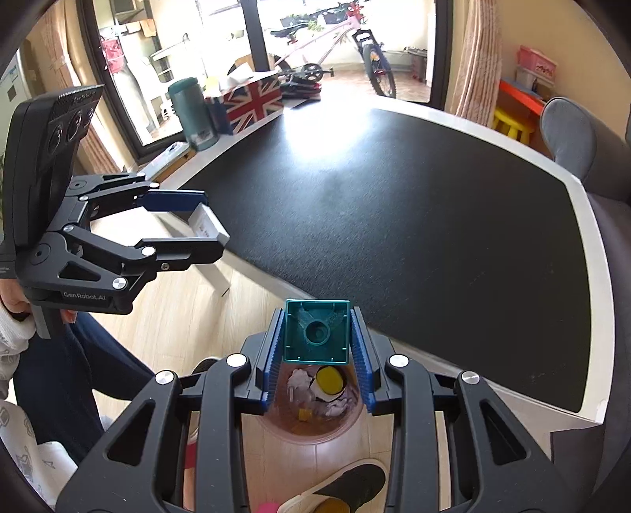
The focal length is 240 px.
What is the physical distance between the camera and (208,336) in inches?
26.29

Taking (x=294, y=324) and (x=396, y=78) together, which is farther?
(x=396, y=78)

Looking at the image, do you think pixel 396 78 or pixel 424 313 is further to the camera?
pixel 396 78

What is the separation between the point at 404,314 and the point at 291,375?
0.466 metres

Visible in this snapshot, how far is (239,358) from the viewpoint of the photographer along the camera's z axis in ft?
0.251

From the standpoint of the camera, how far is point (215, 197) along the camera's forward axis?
32.0 cm

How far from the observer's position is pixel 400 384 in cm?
6.8

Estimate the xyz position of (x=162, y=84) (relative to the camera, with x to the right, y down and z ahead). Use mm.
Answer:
(-1733, -1935, 1814)

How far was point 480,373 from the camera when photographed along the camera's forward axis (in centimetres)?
15.2

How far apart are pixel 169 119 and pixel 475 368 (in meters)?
3.017

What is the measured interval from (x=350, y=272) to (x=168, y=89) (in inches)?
17.68

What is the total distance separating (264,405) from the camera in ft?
0.207

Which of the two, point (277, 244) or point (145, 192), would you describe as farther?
point (277, 244)

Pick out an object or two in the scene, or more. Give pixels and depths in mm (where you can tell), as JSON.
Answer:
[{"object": "teal block", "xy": [316, 332], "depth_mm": 112}, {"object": "bin", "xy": [315, 430]}]

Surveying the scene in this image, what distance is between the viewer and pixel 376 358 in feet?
0.260

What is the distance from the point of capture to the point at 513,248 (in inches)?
8.55

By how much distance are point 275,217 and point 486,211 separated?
268 mm

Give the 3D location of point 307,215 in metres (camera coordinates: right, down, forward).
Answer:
(-0.009, -0.046, 0.276)
